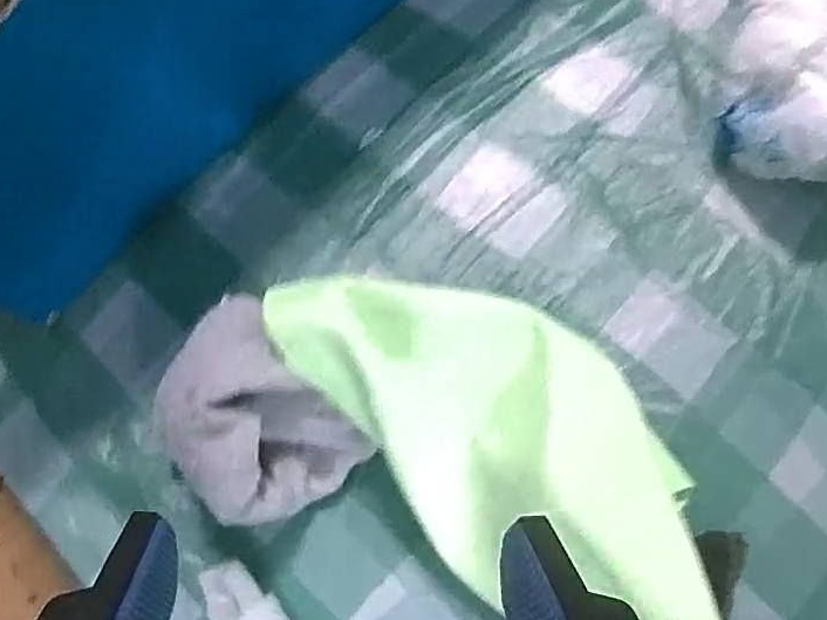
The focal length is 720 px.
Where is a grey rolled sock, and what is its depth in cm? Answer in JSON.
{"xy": [246, 426], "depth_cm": 18.5}
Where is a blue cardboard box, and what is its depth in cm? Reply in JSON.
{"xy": [188, 40], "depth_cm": 20.0}
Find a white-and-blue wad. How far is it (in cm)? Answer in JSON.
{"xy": [797, 87], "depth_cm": 17.7}
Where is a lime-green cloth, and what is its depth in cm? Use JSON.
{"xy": [480, 414], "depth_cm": 17.8}
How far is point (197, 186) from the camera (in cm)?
25.7
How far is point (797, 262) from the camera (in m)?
0.201
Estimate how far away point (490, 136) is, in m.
0.236
